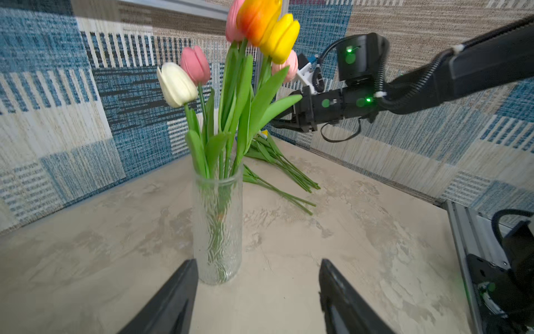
Which direction in the picture, left or right, would the vase travel if it were pushed directly away from the gripper?
(1) right
(2) left
Answer: (2)
Is nudging the vase to the right in the camera frame the way to close the gap between it and the gripper?
(1) yes
(2) no
Answer: (1)
